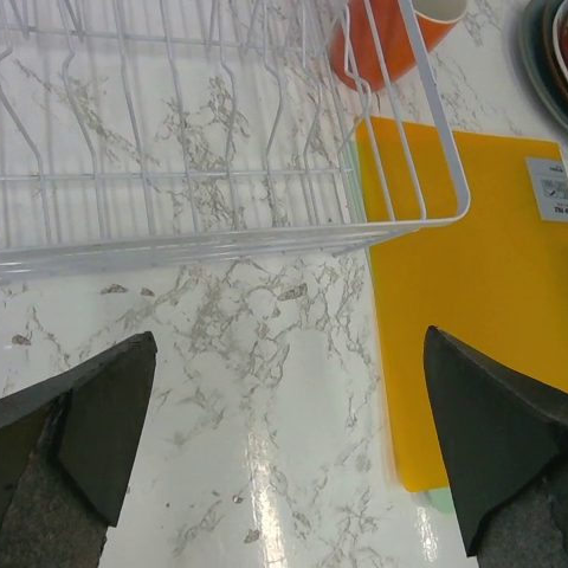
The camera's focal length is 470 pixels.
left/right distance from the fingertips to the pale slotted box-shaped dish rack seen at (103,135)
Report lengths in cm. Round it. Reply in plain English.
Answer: The side-to-side move that centers the gripper on the pale slotted box-shaped dish rack seen at (103,135) is 13 cm left.
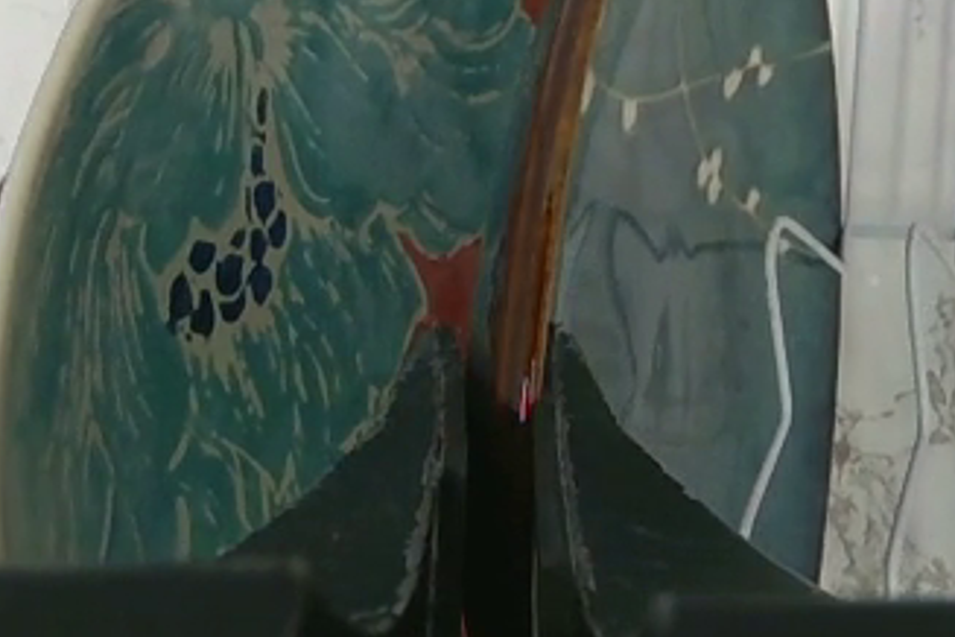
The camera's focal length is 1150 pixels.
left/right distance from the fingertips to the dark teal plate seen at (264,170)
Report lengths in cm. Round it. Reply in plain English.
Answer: The side-to-side move that centers the gripper on the dark teal plate seen at (264,170) is 4 cm left.
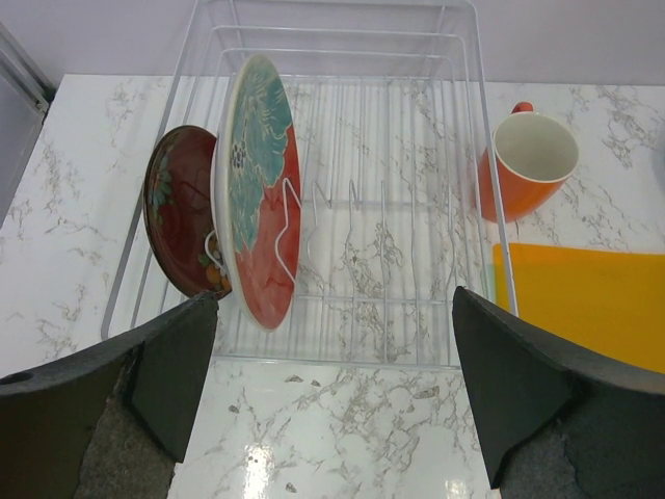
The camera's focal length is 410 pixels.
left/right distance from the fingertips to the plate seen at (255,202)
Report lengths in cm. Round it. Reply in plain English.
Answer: The side-to-side move that centers the gripper on the plate seen at (255,202) is 7 cm left.
